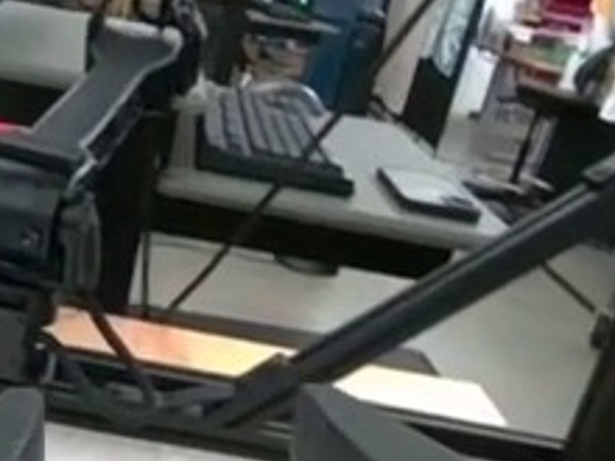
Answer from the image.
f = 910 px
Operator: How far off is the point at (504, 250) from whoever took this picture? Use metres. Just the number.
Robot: 0.521
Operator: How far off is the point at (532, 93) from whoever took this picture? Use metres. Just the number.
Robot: 4.114
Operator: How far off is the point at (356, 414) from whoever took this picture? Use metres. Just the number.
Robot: 0.098
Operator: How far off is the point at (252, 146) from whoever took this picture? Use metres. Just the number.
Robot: 0.913
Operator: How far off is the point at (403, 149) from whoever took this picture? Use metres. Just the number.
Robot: 1.231
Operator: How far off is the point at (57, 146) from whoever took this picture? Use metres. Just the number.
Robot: 0.488
